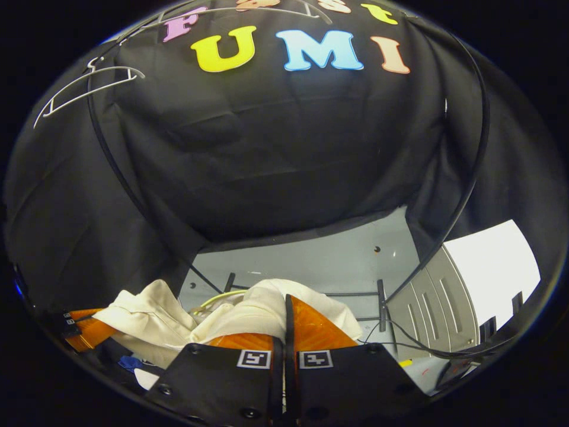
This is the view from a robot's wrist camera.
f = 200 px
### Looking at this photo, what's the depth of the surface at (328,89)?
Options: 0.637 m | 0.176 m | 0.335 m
0.637 m

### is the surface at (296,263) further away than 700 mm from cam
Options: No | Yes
Yes

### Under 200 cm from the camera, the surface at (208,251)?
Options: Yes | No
Yes

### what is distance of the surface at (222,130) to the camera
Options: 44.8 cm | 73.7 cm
73.7 cm

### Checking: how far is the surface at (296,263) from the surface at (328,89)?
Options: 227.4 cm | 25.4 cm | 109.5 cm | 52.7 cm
109.5 cm

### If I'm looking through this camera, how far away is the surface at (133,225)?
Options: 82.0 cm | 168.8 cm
82.0 cm

